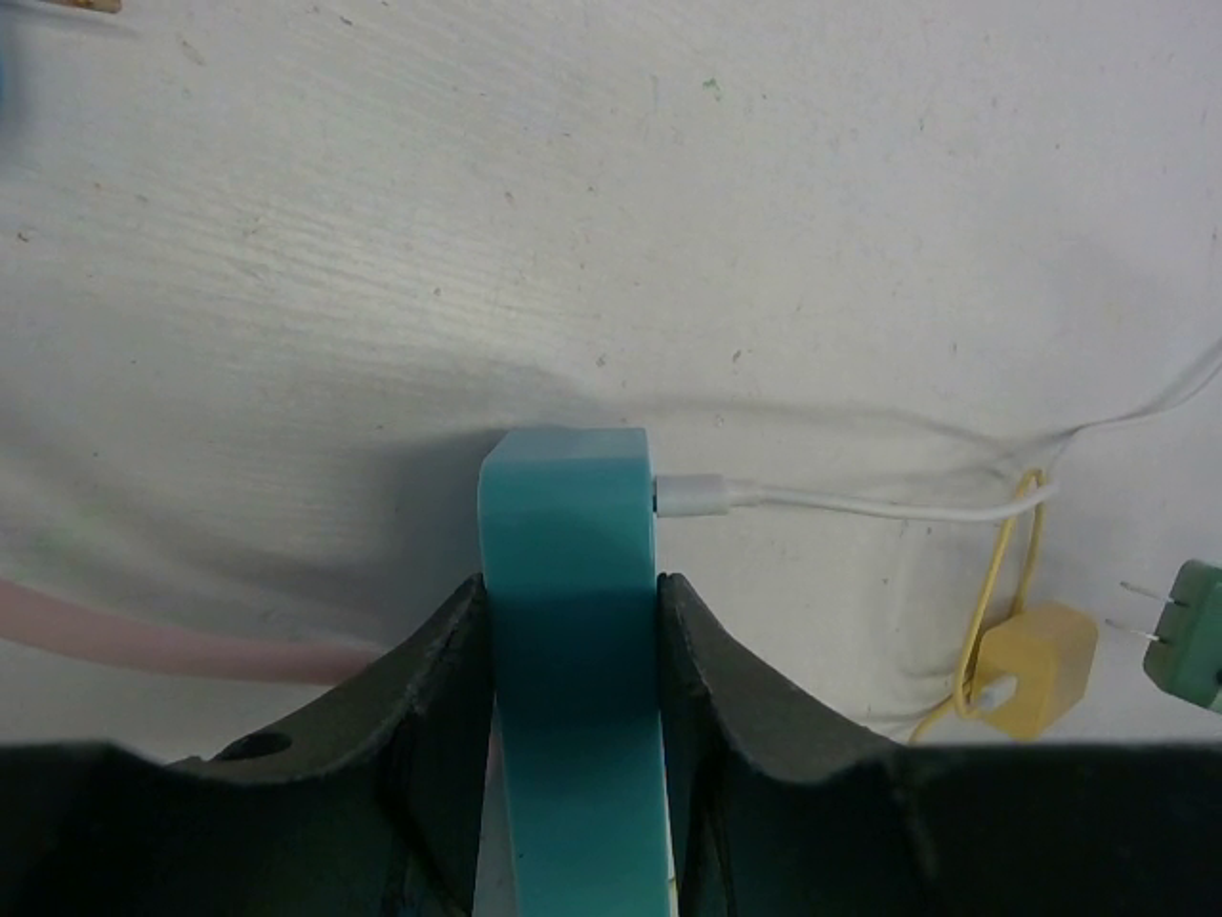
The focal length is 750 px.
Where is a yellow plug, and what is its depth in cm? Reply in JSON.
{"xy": [1041, 648], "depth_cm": 27.1}
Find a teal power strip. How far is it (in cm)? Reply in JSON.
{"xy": [566, 495], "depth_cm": 12.8}
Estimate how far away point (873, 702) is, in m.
0.27
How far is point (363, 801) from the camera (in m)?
0.06
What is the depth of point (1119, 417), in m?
0.34
